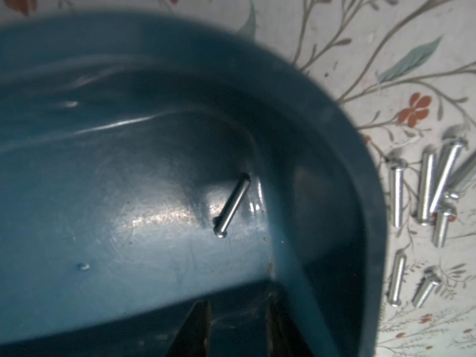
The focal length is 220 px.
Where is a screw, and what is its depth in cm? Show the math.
Location: (234, 201)
Opposite edges: (217, 236), (246, 174)
Size in the image = √((246 - 217)² + (236 - 174)²) = 68 px
Actual size ≈ 3.7 cm
Distance from the camera = focal length · actual size / size in the image = 220 · 3.7 / 68 = 12.0 cm
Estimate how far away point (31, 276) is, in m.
0.12
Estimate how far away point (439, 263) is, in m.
0.16
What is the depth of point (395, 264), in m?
0.15
